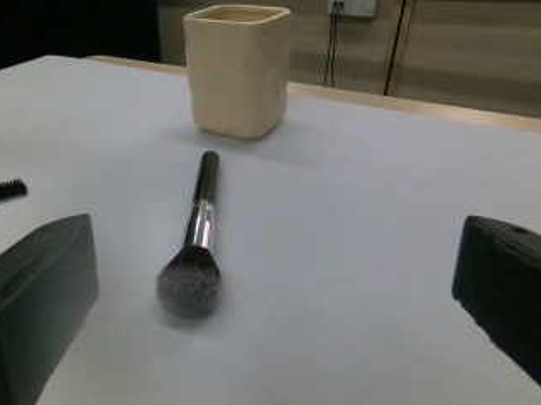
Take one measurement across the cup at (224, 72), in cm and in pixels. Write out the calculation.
Real size ≈ 9.5 cm
Edge pixels: (188, 72), (288, 72)
Apparent size = 288 - 188 = 100 px
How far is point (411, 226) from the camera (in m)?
0.251
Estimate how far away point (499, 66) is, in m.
1.243
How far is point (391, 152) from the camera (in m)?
0.336
